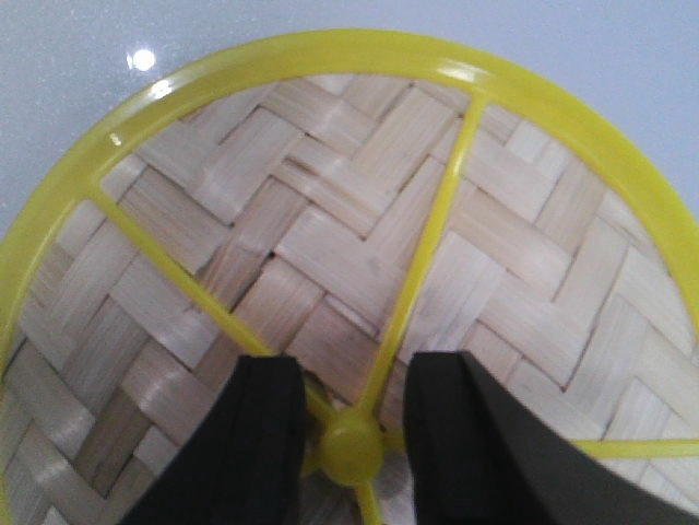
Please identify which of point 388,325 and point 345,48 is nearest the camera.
point 388,325

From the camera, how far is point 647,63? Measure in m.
approx. 0.177 m

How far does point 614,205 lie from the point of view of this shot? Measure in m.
approx. 0.149 m

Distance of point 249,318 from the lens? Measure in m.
approx. 0.132 m

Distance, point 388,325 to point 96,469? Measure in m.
approx. 0.081 m

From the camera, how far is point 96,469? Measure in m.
approx. 0.135 m

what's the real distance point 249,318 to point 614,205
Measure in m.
approx. 0.103 m

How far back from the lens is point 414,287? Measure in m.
approx. 0.133 m

